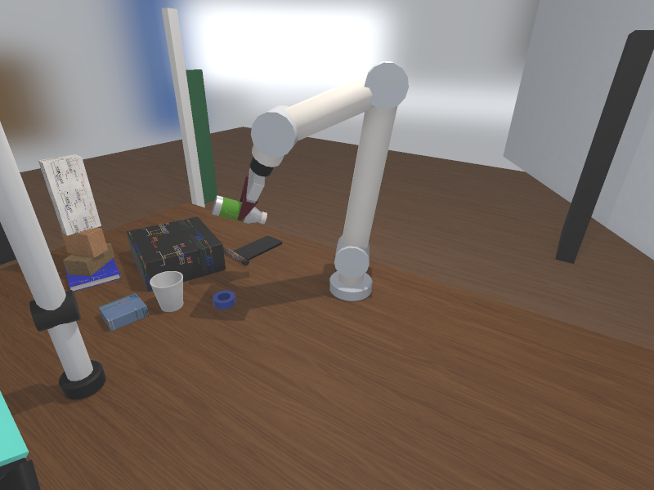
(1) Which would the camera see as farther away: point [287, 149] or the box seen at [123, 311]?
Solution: Between point [287, 149] and the box seen at [123, 311], the greater distance from the camera belongs to the box seen at [123, 311].
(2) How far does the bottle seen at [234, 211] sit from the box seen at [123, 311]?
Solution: A straight line from the box seen at [123, 311] to the bottle seen at [234, 211] would be 344 millimeters long.
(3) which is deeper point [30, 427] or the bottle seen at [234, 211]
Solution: Comparing the bottle seen at [234, 211] and point [30, 427], the more distant object is the bottle seen at [234, 211].
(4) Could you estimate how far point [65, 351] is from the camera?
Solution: Point [65, 351] lies at roughly 654 millimeters from the camera.
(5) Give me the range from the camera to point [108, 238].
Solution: The distance between the camera and point [108, 238] comes out to 1267 millimeters.
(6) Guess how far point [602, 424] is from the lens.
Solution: Along the camera's viewing axis, point [602, 424] is 667 millimeters out.
